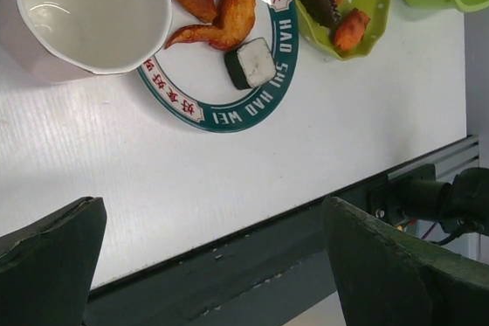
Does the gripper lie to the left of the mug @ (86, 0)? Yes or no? no
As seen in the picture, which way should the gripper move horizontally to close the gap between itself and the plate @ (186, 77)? left
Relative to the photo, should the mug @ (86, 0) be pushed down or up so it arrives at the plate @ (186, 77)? down
